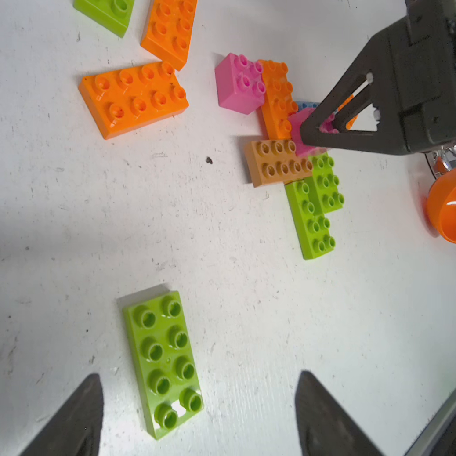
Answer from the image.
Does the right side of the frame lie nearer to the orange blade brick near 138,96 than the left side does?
No.
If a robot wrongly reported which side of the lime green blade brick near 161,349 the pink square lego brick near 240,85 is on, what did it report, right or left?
Left.
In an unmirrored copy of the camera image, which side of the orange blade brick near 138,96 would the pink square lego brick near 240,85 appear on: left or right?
Right.
